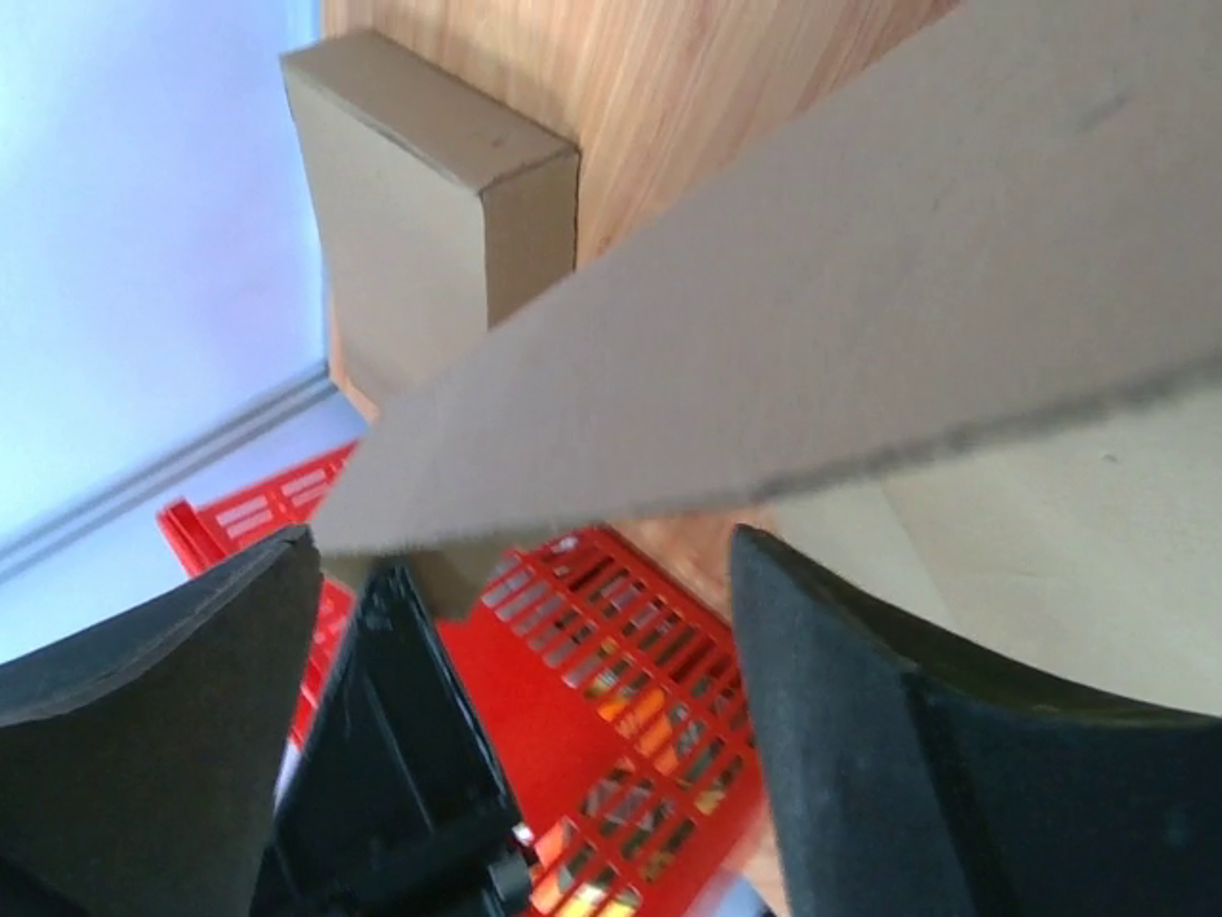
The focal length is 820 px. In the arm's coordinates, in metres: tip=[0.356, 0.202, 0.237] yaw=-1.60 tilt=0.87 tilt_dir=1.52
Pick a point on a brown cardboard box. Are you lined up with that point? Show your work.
Brown cardboard box: at (440, 176)
Spot straight below the gripper: (1080, 143)
Gap right in the image ≈ -0.237 m
Gap up in the image ≈ -0.090 m
Image right, in the arm's axes = (cos(yaw), sin(yaw)) = (cos(-1.60), sin(-1.60)) = (-0.029, -1.000)
Image up, in the arm's axes = (-sin(yaw), cos(yaw)) = (1.000, -0.029)
Move = gap right × image right + gap up × image up = -0.237 × (-0.029, -1.000) + (-0.090) × (1.000, -0.029) = (-0.083, 0.240) m
Goal = tip + move = (0.356, 0.202) + (-0.083, 0.240) = (0.273, 0.442) m
Distance to move = √((-0.083)² + 0.240²) = 0.254 m
Lined up (within 0.02 m)? 0.254 ≥ 0.02, so no
